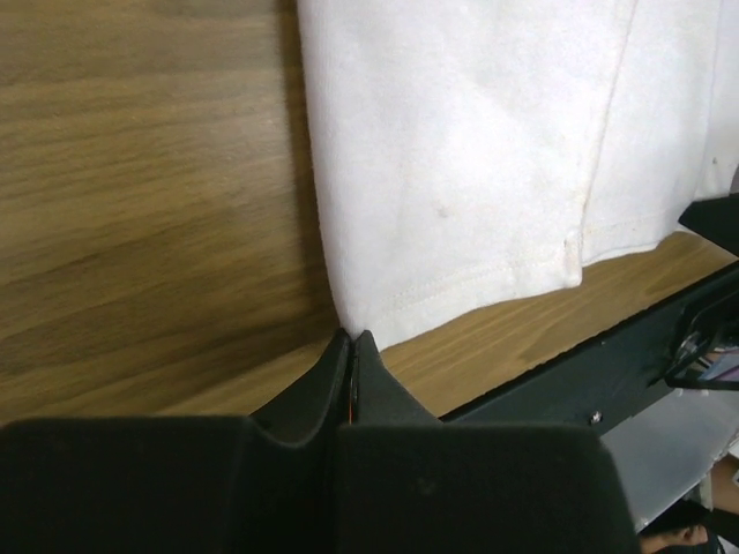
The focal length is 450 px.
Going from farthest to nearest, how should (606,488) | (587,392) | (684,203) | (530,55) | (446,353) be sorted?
(587,392) → (684,203) → (446,353) → (530,55) → (606,488)

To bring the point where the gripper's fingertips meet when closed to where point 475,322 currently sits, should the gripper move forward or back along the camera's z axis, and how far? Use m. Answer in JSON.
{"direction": "forward", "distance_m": 0.051}

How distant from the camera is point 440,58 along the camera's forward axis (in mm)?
124

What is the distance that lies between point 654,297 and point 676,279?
0.022m

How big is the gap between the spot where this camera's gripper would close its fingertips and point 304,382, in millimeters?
53

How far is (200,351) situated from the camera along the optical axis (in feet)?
0.436

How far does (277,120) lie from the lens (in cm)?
11.1

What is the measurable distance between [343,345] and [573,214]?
0.122m

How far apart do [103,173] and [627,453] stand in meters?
0.505

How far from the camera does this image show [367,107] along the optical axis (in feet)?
0.391

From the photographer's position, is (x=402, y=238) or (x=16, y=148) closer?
(x=16, y=148)

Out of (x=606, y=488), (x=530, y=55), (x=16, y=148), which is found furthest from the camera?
(x=530, y=55)

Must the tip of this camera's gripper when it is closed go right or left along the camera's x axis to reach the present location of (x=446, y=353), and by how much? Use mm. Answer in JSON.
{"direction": "right", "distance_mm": 39}

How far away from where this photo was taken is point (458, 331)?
19.7 centimetres

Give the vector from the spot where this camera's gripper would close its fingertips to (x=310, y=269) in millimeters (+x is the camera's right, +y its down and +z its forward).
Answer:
(-13, -23, -10)

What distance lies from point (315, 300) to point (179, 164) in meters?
0.059

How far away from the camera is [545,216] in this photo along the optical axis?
18.2 cm

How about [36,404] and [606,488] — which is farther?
[36,404]

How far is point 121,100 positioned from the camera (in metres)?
0.092

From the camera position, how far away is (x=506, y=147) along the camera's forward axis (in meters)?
0.153

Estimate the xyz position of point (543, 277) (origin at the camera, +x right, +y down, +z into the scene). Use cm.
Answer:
(7.5, -0.2, 19.9)

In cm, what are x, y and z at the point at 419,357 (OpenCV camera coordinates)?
(2.0, 3.2, 19.2)

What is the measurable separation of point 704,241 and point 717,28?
152mm

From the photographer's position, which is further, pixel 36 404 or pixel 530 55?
pixel 530 55

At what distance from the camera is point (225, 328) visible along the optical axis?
13.3 cm

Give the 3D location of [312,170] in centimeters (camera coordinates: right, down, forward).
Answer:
(-1.6, -3.0, 12.3)
